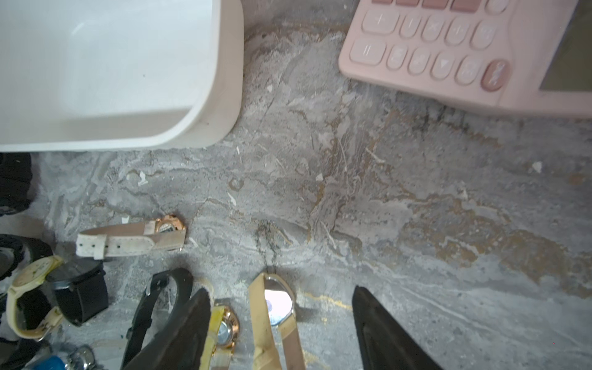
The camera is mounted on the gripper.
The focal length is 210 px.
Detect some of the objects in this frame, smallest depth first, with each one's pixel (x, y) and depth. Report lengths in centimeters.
- beige strap watch: [170, 236]; 18.1 cm
- black watch: [141, 321]; 18.8 cm
- black watch: [78, 286]; 19.1 cm

